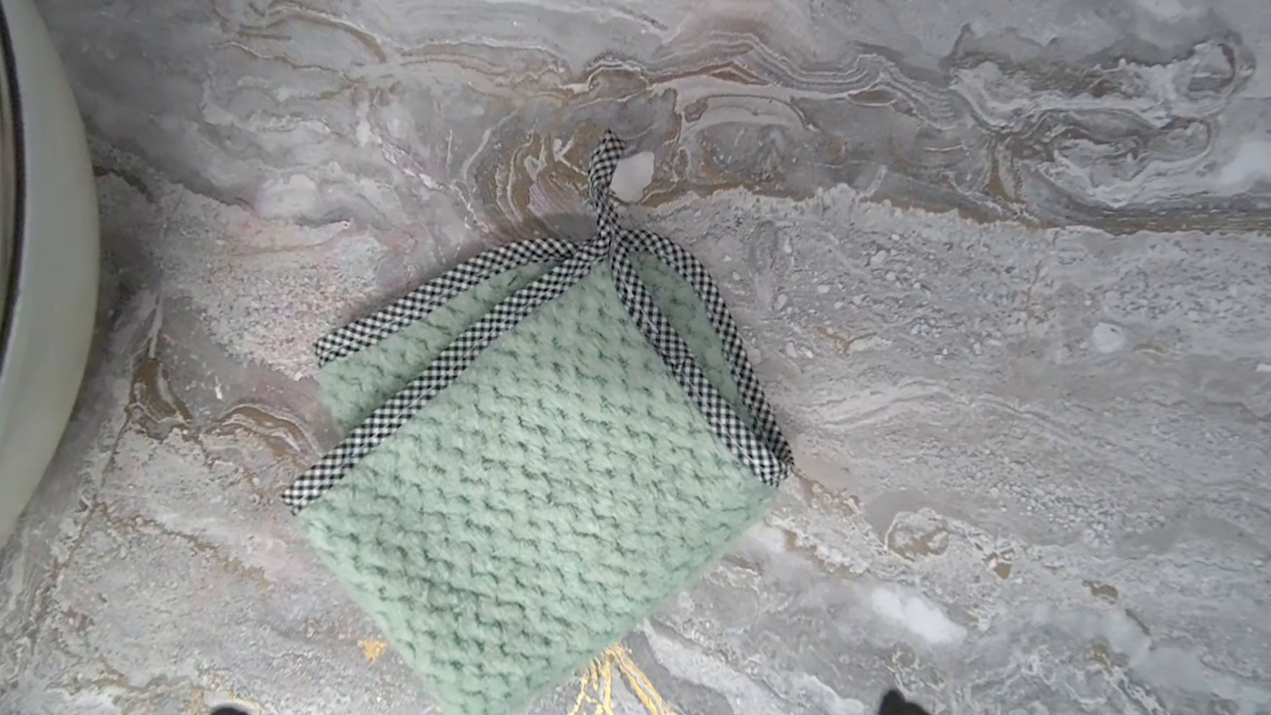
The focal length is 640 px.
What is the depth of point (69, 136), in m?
0.195
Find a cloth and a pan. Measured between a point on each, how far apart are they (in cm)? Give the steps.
Cloth: at (536, 506), depth ≈ 21.7 cm
Pan: at (58, 287), depth ≈ 18.7 cm
Offset in the image plane ≈ 15.2 cm
Depth offset = 21.7 - 18.7 = 3.0 cm
Distance = √(offset in the image plane² + depth offset²) = √(15.2² + 3.0²) = 15.5 cm
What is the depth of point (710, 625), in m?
0.226
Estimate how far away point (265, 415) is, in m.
0.238
